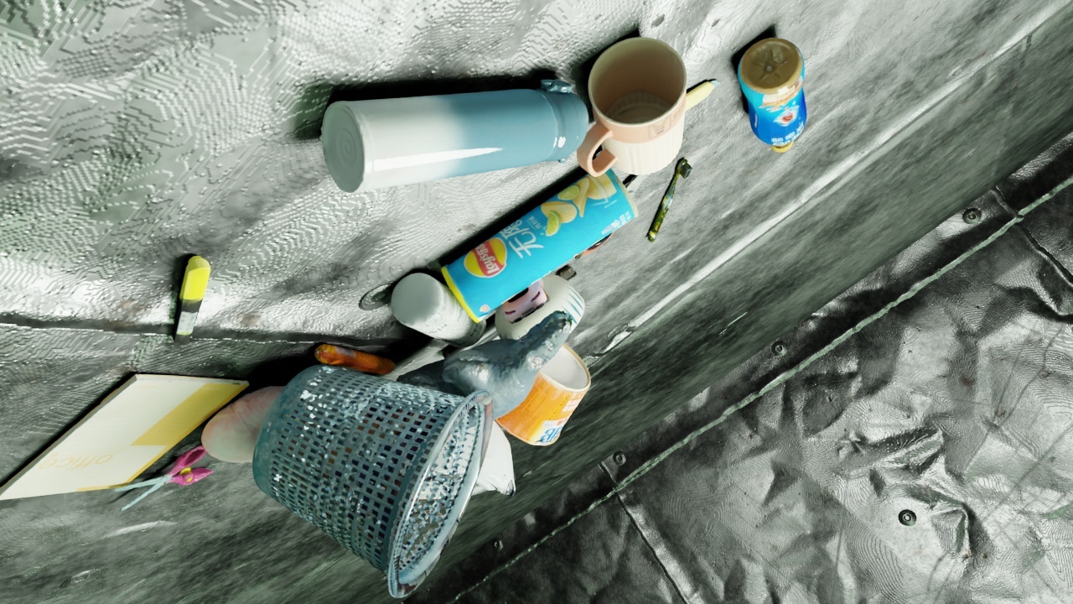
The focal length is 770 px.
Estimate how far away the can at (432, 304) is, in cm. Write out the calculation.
Edges: (394, 286), (481, 336)
Real size parallel to the image plane ≈ 11.3 cm
Apparent size = √((481 - 394)² + (336 - 286)²) = 100 px
Depth = focal length · real size / apparent size = 770 · 11.3 / 100 = 87.0 cm
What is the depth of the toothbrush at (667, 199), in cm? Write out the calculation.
Edges: (686, 159), (651, 242)
Real size parallel to the image plane ≈ 11.8 cm
Apparent size = √((686 - 651)² + (242 - 159)²) = 90 px
Depth = focal length · real size / apparent size = 770 · 11.8 / 90 = 101.0 cm
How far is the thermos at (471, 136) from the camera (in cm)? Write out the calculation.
Edges: (322, 150), (588, 119)
Real size parallel to the image plane ≈ 20.9 cm
Apparent size = √((588 - 322)² + (150 - 119)²) = 268 px
Depth = focal length · real size / apparent size = 770 · 20.9 / 268 = 60.0 cm
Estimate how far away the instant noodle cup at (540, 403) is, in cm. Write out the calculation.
Edges: (581, 358), (513, 436)
Real size parallel to the image plane ≈ 16.1 cm
Apparent size = √((581 - 513)² + (436 - 358)²) = 103 px
Depth = focal length · real size / apparent size = 770 · 16.1 / 103 = 120.4 cm
